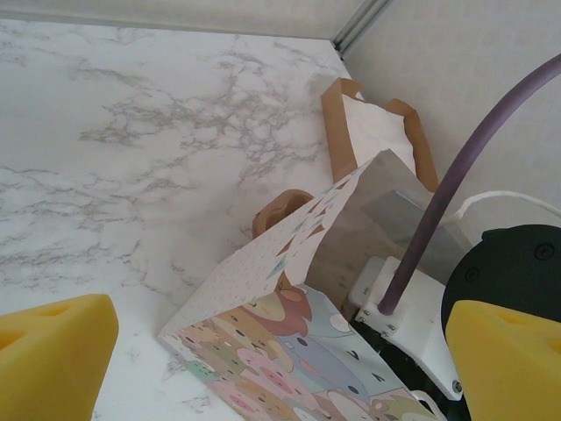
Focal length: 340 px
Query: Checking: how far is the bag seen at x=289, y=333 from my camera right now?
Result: It's 17.2 cm away.
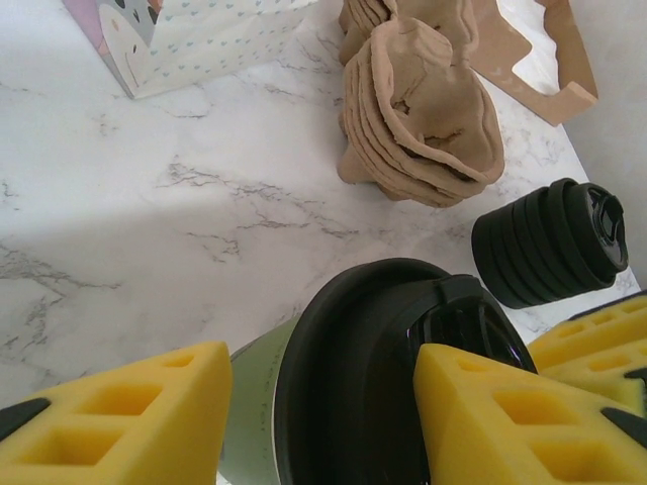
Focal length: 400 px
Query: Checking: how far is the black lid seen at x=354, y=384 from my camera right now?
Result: It's 8.7 cm away.
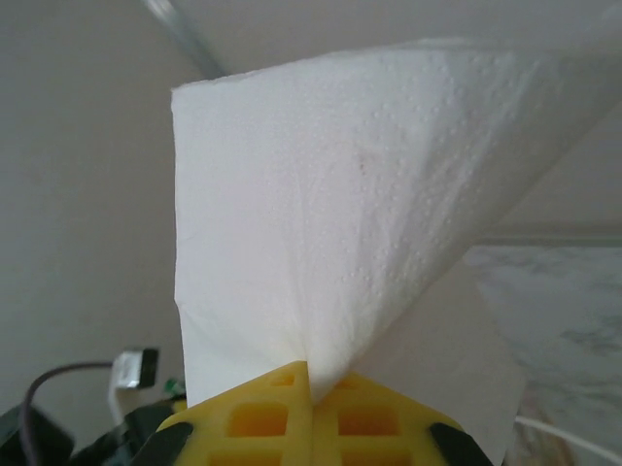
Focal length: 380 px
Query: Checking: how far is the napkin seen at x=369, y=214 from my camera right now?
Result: It's 7.6 cm away.
